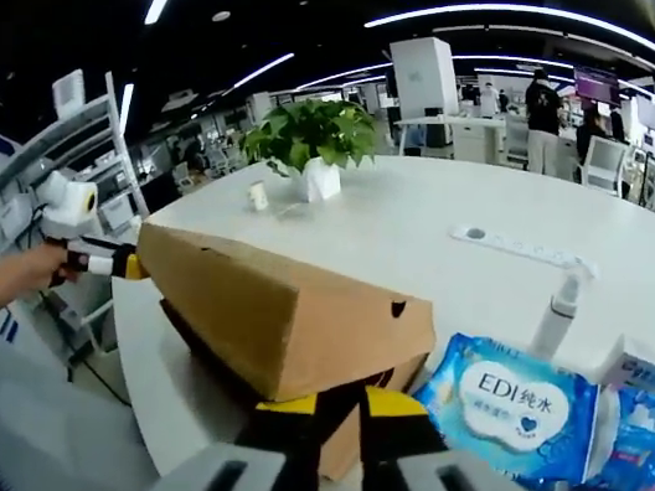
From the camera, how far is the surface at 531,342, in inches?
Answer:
I'd say 8.5 in.
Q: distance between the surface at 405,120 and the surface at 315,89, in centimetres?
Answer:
It comes to 402.3 cm.
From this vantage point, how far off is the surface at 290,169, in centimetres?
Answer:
Depth: 70.2 cm.
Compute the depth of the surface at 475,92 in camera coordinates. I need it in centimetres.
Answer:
It's about 465.3 cm away.
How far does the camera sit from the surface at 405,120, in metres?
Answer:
It's roughly 3.276 m from the lens.
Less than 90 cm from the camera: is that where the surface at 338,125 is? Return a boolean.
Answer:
True
